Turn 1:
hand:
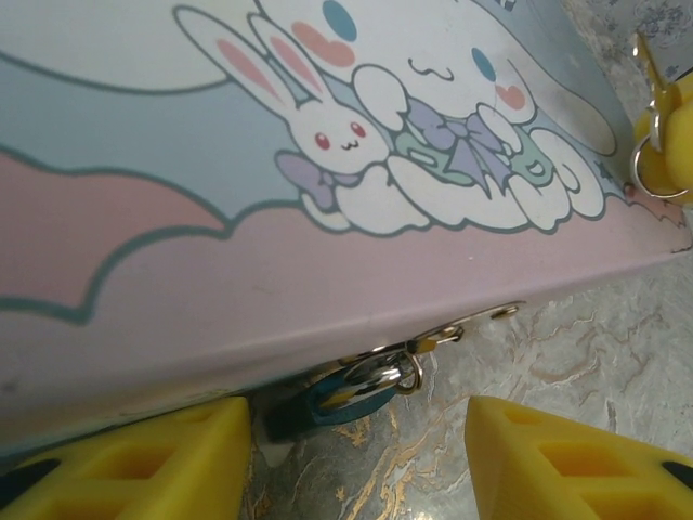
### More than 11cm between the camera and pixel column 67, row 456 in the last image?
Nope.

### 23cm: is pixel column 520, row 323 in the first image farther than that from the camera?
Nope.

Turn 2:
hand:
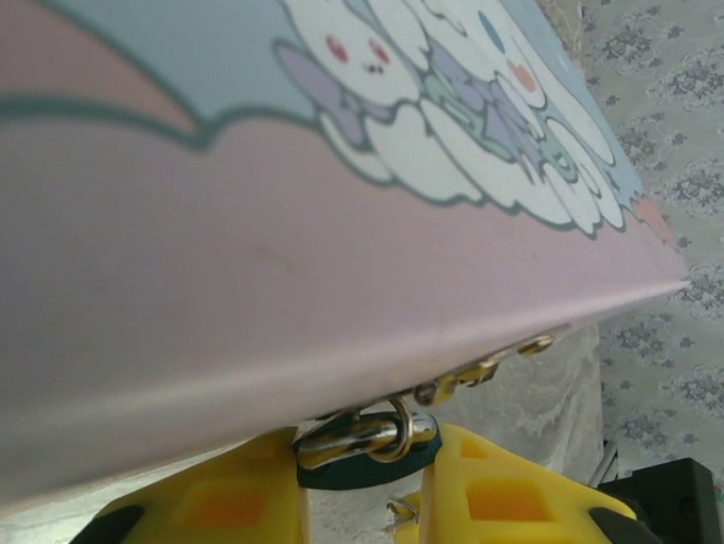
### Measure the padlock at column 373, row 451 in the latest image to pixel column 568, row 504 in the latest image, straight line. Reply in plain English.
The padlock at column 373, row 451 in the latest image and pixel column 568, row 504 in the latest image are 2.7cm apart.

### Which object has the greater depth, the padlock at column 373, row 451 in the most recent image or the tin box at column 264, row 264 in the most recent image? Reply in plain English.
When the padlock at column 373, row 451 in the most recent image and the tin box at column 264, row 264 in the most recent image are compared by camera distance, the farther is the padlock.

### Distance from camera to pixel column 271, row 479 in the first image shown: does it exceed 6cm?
Yep.

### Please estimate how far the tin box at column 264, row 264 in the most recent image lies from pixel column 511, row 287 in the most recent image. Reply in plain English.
A string stretched from the tin box at column 264, row 264 in the most recent image to pixel column 511, row 287 in the most recent image would measure 3.9cm.

